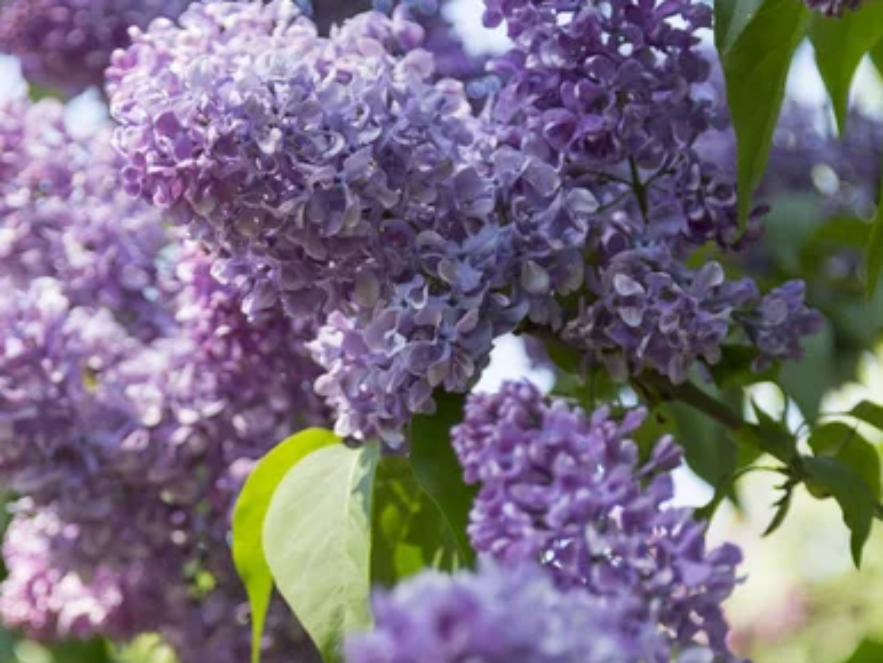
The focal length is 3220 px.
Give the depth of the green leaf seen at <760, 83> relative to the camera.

about 96.0 centimeters

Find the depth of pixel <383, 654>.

about 68.0 centimeters

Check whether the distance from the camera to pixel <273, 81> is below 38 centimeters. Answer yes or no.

no

